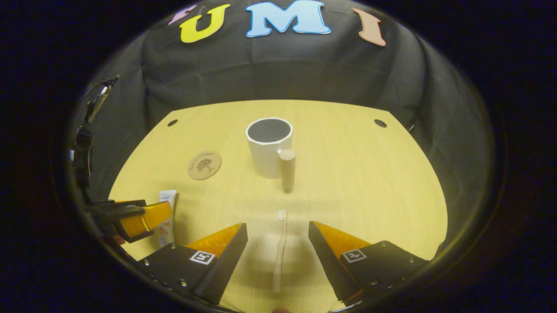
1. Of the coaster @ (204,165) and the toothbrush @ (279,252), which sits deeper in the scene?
The coaster is the farther one.
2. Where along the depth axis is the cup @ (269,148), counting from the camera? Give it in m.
0.210m.
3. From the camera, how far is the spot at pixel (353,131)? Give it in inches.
15.3in, roughly.
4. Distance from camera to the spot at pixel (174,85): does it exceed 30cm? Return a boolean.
true
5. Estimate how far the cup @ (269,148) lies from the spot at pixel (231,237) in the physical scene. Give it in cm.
Approximately 14.8cm.
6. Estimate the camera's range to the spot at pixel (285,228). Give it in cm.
19.9cm from the camera.
